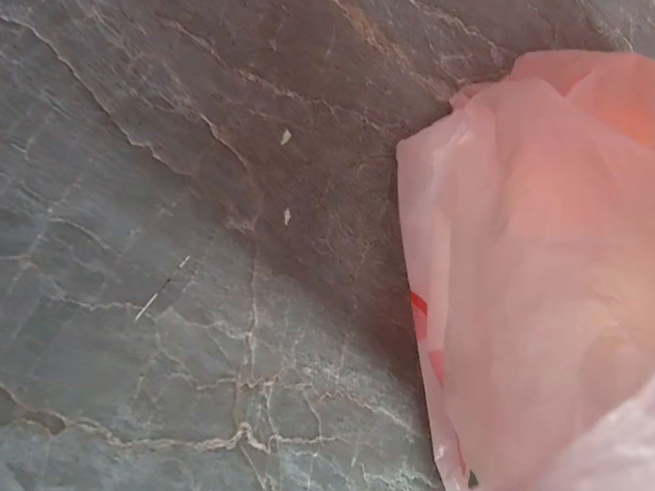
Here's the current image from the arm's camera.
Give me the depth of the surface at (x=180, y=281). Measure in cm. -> 21.9
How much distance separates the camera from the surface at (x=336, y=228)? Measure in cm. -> 24.9
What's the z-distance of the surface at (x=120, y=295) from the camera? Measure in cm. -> 21.0
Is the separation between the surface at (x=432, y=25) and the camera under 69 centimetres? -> Yes.
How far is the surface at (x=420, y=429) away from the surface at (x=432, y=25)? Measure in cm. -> 17.2
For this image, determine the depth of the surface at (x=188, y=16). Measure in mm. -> 230
